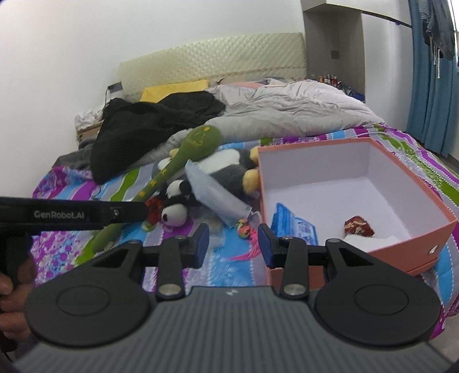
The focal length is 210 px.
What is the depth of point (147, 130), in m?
0.697
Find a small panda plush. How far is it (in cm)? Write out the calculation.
Location: (175, 214)
Endpoints: (178, 226), (179, 179)
Apparent span = sqrt((179 - 178)^2 + (226 - 179)^2) = 47 px
Actual span ≈ 10.5 cm
Depth = focal length * actual span / apparent span = 210 * 10.5 / 47 = 46.9 cm
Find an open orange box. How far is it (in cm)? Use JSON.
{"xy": [407, 246], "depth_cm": 19.4}
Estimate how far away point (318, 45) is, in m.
1.700
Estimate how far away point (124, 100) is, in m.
1.778
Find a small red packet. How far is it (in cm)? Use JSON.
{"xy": [358, 226], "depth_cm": 34.1}
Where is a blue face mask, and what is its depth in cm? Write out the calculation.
Location: (215, 195)
Endpoints: (186, 174), (242, 218)
Apparent span = sqrt((242 - 186)^2 + (218 - 174)^2) = 71 px
Actual span ≈ 15.1 cm
Depth = focal length * actual span / apparent span = 210 * 15.1 / 71 = 44.7 cm
